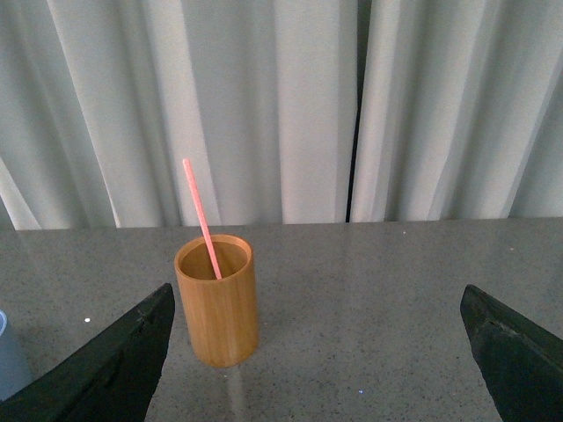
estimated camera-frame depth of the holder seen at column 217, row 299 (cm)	34.0
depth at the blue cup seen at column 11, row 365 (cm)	33.6
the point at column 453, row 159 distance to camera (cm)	61.3
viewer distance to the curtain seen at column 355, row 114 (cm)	58.7
